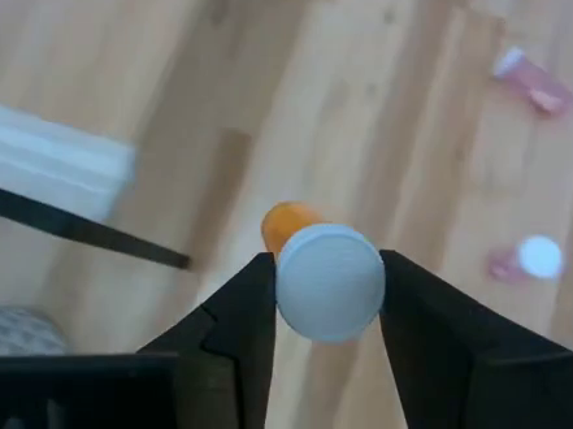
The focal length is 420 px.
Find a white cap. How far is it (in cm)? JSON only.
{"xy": [330, 265], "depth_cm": 9.8}
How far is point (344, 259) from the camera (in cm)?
9.8
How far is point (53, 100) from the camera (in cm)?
22.1
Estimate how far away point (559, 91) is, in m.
0.349
